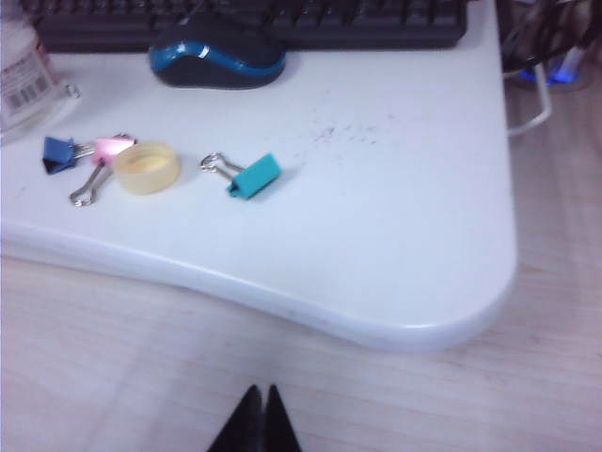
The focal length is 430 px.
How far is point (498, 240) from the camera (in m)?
0.18
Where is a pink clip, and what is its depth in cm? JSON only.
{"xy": [107, 146], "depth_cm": 24.7}
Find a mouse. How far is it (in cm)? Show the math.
Pixel: (203, 52)
Opposite edges: (149, 50), (284, 50)
Size in the image = 284 − 149 = 135 px
Physical size ≈ 9.5 cm
Distance = focal length × physical size ÷ size in the image = 430 × 9.5 ÷ 135 = 30.3 cm
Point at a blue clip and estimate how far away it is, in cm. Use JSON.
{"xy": [61, 154], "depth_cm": 24.9}
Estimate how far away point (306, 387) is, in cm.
20.4
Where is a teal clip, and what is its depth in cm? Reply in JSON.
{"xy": [251, 178], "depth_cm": 21.0}
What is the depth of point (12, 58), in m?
0.26
